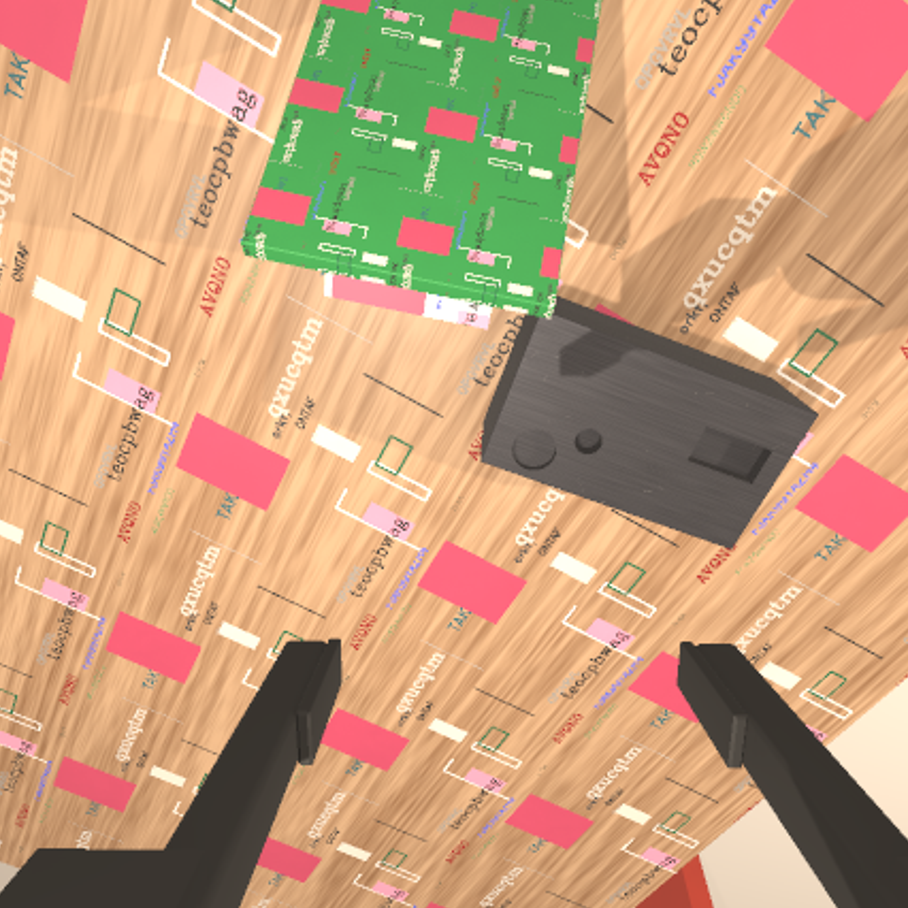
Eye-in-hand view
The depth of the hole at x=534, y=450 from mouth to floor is 0.6 cm.
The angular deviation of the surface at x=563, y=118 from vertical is 45°.
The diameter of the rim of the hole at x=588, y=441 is 1.6 cm.
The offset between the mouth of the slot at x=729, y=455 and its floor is 1.0 cm.
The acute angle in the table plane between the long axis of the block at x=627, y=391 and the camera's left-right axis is 19°.
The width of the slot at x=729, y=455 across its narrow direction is 2.2 cm.
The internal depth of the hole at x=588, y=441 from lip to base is 1.1 cm.
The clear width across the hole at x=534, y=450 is 2.6 cm.
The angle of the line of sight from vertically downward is 23°.
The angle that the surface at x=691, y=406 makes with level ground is 0°.
